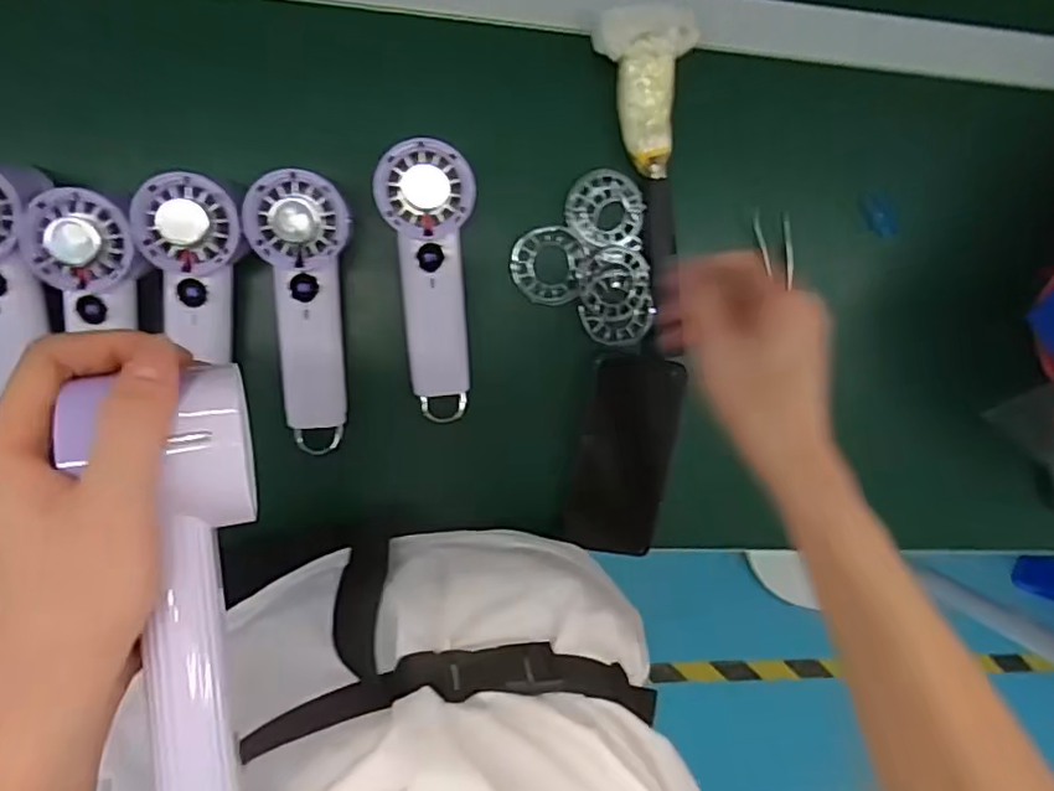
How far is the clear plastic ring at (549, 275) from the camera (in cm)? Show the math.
Opposite edges: (548, 225), (548, 305)
Physical size ≈ 6.1 cm
Size in pixels = 305 - 225 = 80 px
Focal length ≈ 700 px
Distance from the camera = focal length × physical size / size in pixels = 700 × 6.1 / 80 = 53.4 cm
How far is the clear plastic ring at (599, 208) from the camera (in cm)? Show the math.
Opposite edges: (563, 208), (645, 208)
Physical size ≈ 6.1 cm
Size in pixels = 645 - 563 = 82 px
Distance from the camera = focal length × physical size / size in pixels = 700 × 6.1 / 82 = 52.1 cm
